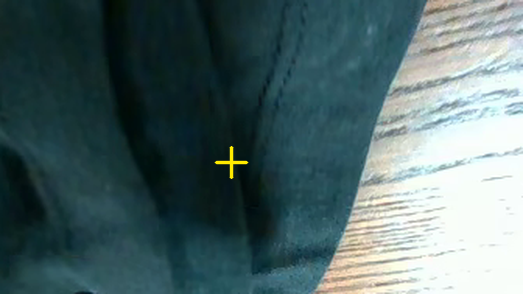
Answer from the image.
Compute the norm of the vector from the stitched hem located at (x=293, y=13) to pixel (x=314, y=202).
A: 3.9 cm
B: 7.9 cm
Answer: A
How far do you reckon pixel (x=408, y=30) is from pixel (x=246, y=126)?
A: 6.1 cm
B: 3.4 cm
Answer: B
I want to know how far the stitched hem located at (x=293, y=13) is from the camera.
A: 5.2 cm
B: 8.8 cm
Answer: B
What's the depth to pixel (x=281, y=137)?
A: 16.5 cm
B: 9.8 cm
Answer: B
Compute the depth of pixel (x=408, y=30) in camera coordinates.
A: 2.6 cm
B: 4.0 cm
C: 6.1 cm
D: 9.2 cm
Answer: D
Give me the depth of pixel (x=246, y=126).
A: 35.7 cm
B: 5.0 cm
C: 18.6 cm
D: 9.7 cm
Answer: D
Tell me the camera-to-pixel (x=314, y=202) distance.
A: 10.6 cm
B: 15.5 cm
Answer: A
